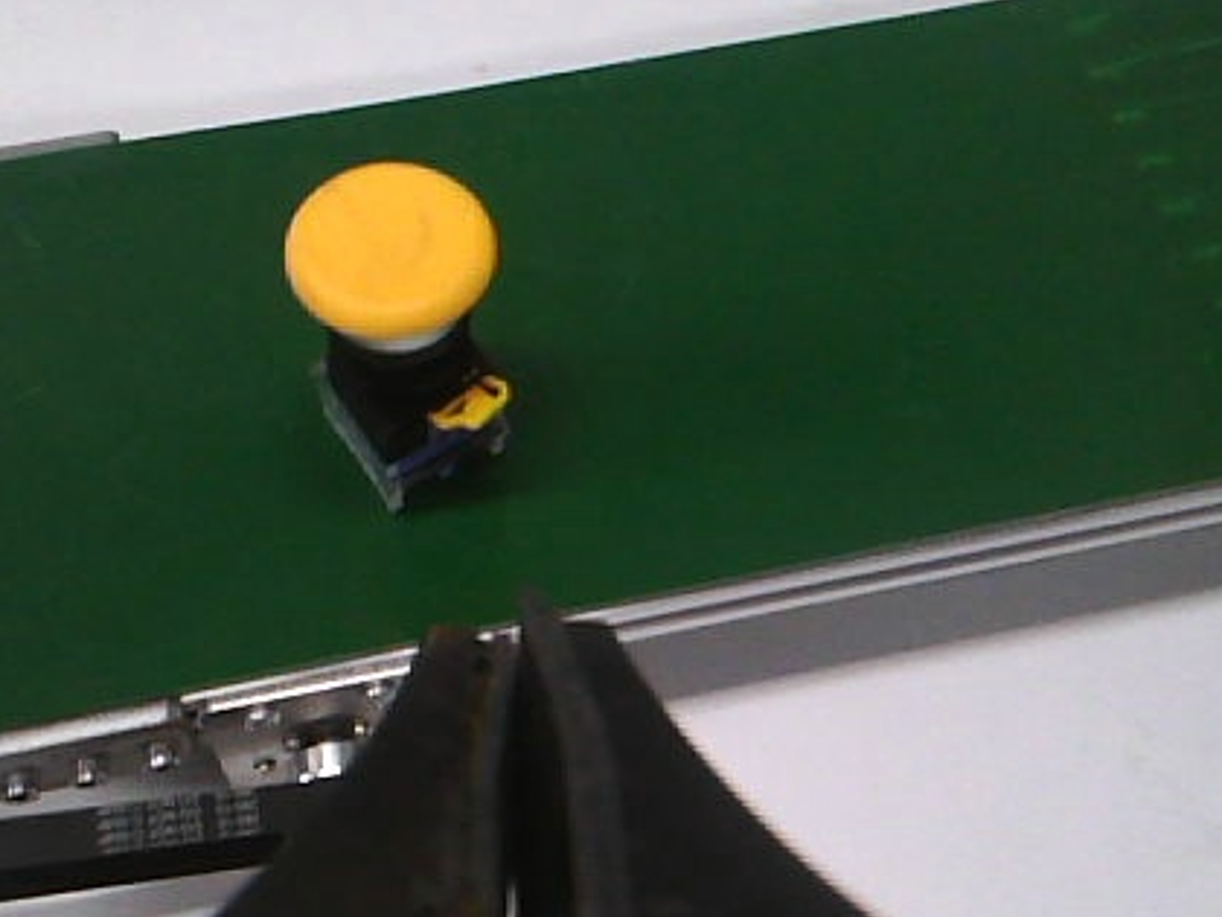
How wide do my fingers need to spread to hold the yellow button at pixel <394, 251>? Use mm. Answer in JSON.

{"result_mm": 38}

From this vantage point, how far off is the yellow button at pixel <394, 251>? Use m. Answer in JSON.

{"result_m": 0.254}

